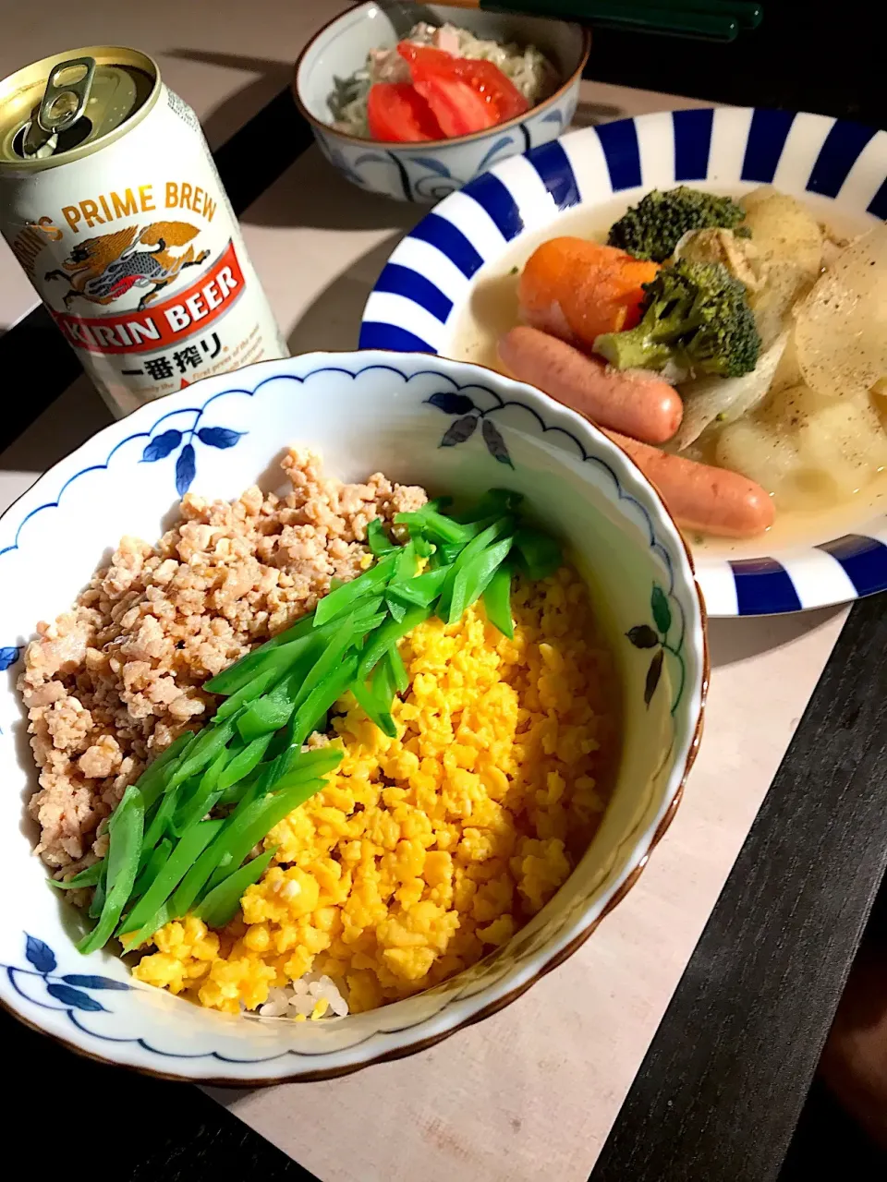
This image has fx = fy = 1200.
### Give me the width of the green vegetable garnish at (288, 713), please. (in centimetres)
3.4

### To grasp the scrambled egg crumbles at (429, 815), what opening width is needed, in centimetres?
6.6

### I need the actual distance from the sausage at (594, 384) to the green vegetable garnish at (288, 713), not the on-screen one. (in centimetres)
16.4

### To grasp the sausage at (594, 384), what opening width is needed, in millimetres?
19

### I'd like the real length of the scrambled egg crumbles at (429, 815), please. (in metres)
0.125

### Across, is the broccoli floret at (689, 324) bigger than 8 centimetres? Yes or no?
no

